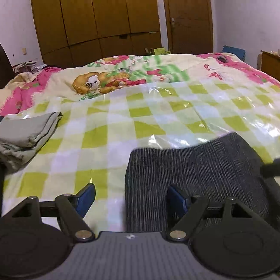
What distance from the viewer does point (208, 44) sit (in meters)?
2.340

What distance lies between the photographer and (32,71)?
103.7 centimetres

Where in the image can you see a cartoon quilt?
[129,75]

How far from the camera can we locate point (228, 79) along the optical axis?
56.1 centimetres

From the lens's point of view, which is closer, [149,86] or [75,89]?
[149,86]

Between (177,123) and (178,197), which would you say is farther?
(177,123)

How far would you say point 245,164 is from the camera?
0.182 meters

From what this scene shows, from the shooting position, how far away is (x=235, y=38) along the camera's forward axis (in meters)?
1.825

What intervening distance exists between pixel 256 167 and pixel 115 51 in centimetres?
213.6

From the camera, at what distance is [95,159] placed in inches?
10.39

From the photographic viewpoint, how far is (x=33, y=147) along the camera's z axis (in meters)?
0.276

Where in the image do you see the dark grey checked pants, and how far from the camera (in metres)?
(193,168), 0.185 metres

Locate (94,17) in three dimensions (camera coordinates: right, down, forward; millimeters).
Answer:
(-535, -1569, 1519)

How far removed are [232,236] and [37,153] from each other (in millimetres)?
341

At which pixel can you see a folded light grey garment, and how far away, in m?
(21, 135), 0.259 m

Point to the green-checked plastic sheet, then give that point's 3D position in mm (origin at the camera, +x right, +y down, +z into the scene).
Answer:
[150,129], at (21, -20, 307)

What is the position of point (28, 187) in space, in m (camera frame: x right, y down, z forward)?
(-0.188, 0.080, 0.214)

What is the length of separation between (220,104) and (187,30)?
2565 millimetres

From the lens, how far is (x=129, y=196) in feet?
0.499

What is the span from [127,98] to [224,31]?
2792mm

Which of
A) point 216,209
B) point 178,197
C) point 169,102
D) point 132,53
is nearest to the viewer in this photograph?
point 216,209
